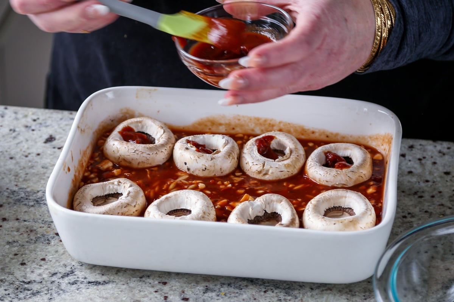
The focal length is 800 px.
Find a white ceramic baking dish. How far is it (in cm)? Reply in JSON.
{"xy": [223, 236], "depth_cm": 59.2}
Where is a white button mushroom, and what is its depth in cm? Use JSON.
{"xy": [339, 211], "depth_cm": 66.5}
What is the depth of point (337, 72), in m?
0.640
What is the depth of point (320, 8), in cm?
60.4
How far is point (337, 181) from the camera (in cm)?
69.5
